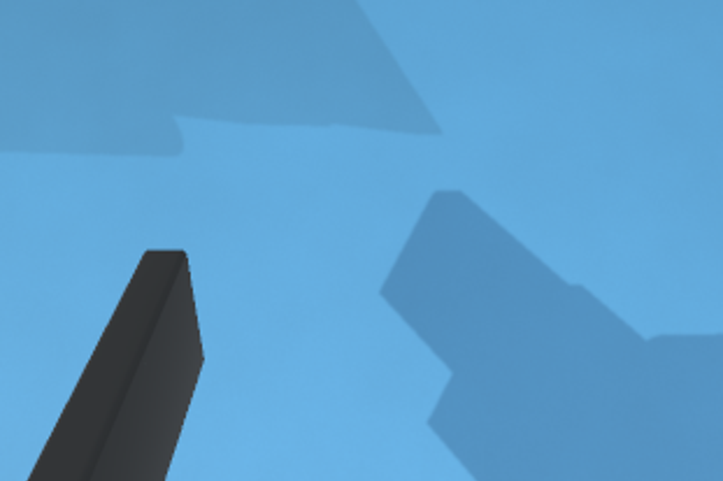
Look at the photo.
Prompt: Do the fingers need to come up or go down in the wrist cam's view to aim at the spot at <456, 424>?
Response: Down

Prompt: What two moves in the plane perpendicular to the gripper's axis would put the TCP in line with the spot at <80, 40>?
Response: 10.0cm to the left, 0.8cm up

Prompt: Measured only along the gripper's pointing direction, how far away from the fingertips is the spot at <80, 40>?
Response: 10.8cm

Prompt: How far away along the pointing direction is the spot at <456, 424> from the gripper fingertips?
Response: 2.3cm

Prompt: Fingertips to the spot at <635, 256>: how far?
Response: 7.0cm

